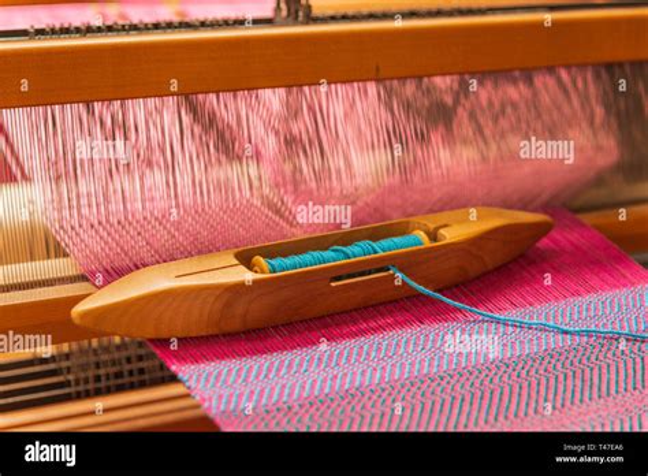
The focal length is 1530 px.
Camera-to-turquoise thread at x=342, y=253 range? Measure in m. 0.918
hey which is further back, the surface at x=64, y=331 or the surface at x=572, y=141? surface at x=572, y=141
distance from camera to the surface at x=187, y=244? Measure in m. 0.955
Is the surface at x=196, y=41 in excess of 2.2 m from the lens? No.
